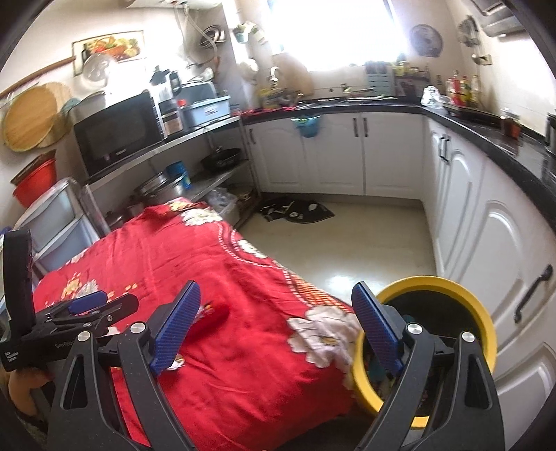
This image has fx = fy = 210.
In terms of distance from the camera, does the surface at (412, 138) exceed the surface at (207, 345)?
[1] No
[2] Yes
2
depth of the surface at (361, 266) relative to the surface at (417, 328), how much more
[1] 99 cm
[2] 32 cm
[3] 173 cm
[4] 56 cm
1
Do you think the surface at (222, 351) or the surface at (231, 399) is closer to the camera?
[1] the surface at (222, 351)
[2] the surface at (231, 399)
2
How far into the scene is the surface at (103, 241), counting from the camera?
[1] 7 cm
[2] 14 cm
[3] 57 cm
[4] 28 cm
3
The surface at (231, 399) is how far from the surface at (103, 241)?
[1] 69 cm
[2] 112 cm
1
